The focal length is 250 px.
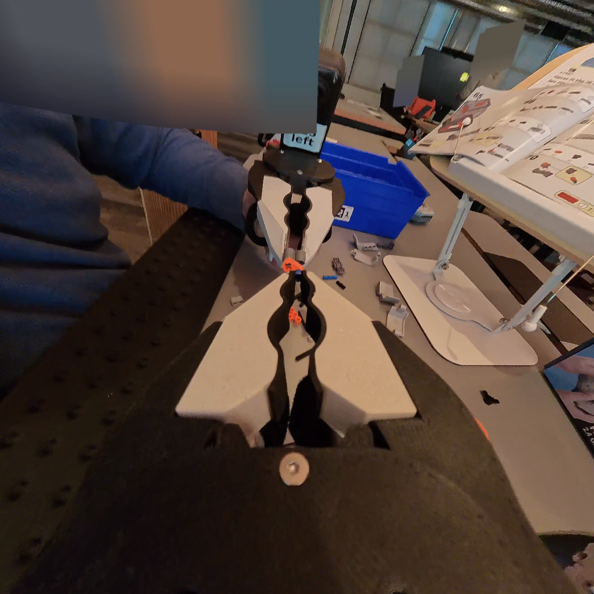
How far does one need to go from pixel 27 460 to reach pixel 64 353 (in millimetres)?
76

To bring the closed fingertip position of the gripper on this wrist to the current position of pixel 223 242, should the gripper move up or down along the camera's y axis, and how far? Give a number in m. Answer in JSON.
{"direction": "up", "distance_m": 0.063}

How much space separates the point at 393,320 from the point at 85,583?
34.2 centimetres

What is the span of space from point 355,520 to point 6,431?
0.755 feet

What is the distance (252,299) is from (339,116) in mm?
2076

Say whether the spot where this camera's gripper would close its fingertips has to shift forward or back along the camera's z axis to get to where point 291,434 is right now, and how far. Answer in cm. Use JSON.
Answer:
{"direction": "forward", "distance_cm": 6.1}

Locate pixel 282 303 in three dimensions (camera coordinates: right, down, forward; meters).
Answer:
(-0.006, 0.003, 0.105)

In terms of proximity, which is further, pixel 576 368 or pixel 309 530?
pixel 576 368

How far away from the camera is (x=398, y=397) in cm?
6.8

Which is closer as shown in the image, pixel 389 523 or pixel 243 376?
pixel 389 523

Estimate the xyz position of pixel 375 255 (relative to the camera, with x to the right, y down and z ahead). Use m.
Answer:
(0.145, -0.077, 0.459)

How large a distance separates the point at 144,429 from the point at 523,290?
0.639m

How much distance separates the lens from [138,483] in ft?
0.156

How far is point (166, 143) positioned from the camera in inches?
13.38

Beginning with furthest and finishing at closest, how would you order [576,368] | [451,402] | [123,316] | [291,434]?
[576,368] > [123,316] > [291,434] > [451,402]

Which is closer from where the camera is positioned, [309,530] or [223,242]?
[309,530]

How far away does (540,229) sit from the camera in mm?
253

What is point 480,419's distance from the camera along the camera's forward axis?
0.261 meters

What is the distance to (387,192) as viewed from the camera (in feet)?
1.457

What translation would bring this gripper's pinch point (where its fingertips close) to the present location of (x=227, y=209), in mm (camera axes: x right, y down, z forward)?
(-100, -111, 204)

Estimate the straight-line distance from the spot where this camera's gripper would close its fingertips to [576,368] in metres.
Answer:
0.372

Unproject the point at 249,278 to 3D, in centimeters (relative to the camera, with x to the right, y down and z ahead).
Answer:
(-6.5, -2.5, 34.0)

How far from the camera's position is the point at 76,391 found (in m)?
0.182

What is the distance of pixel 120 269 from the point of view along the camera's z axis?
281mm

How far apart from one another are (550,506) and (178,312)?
1.239 feet

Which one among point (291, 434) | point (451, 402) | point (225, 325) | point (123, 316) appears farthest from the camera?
point (123, 316)

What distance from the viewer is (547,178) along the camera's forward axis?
0.837 feet
